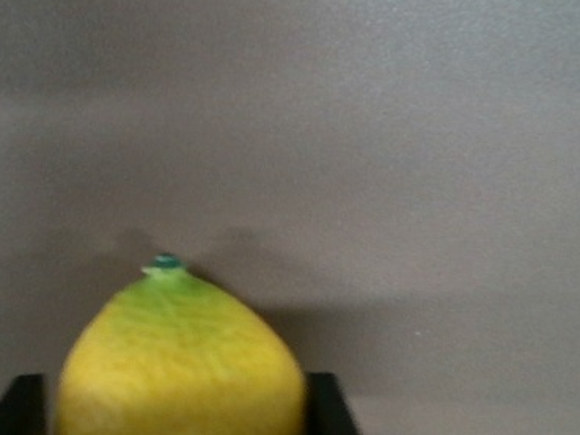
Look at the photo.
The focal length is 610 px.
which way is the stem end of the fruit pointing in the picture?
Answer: towards the top
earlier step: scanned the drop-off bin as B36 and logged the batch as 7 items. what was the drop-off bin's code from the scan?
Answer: B36
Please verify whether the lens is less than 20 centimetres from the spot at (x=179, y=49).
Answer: Yes.
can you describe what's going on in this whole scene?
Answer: a yellow lemon with a greenish tip sits at the bottom of the view, partly cut off by the edge, with dark gripper fingers on either side of it. the rest is a plain grey-brown surface with some soft shadows.
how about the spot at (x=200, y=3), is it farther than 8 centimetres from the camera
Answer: Yes.
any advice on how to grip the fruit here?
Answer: hold it firmly around its sides, but don't squeeze hard enough to bruise the skin.
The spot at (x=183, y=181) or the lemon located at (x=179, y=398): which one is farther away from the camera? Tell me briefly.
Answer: The spot at (x=183, y=181) is farther.
